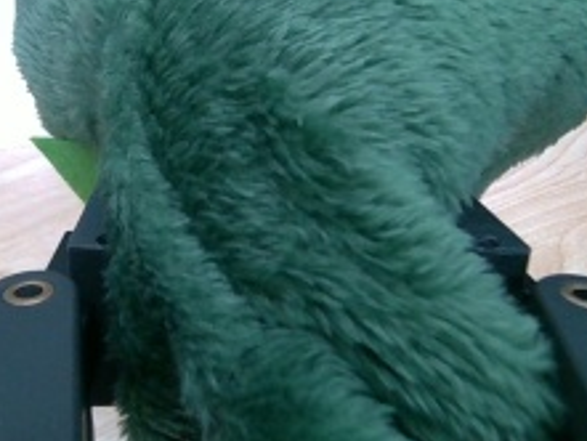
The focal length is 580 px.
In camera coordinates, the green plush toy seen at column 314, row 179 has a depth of 6.5 centimetres.
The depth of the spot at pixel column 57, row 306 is 7.1 centimetres.
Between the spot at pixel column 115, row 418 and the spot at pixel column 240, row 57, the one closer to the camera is the spot at pixel column 240, row 57.
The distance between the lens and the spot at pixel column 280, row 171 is 6.6 centimetres.
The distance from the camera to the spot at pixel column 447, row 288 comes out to 6.5 centimetres.
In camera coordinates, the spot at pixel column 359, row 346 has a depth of 6.4 centimetres.
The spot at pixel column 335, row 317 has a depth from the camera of 6.5 centimetres.
